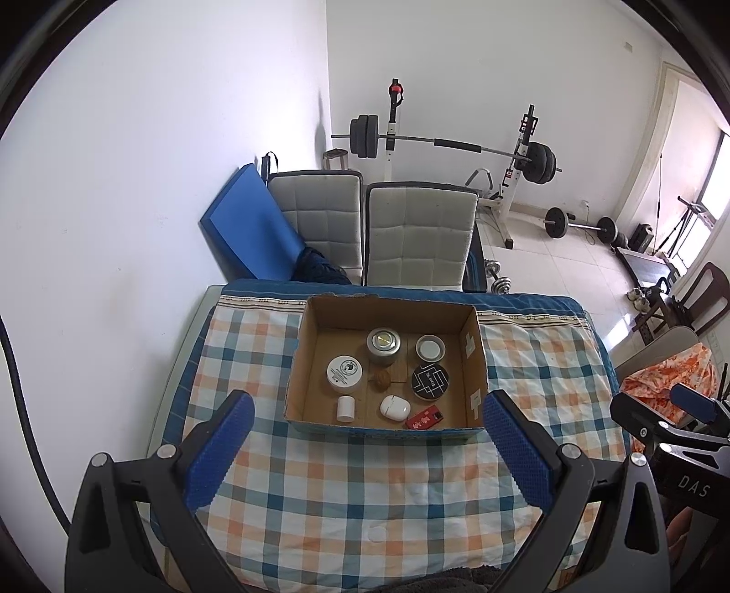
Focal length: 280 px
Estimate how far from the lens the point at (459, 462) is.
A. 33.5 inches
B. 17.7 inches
B

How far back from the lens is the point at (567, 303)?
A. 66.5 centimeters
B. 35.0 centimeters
A

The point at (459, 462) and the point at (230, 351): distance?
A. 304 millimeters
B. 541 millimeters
B

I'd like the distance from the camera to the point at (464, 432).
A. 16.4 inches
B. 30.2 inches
A

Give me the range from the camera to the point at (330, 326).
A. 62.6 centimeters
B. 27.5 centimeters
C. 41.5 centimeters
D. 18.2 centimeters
A

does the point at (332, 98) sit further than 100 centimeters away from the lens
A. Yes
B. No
A

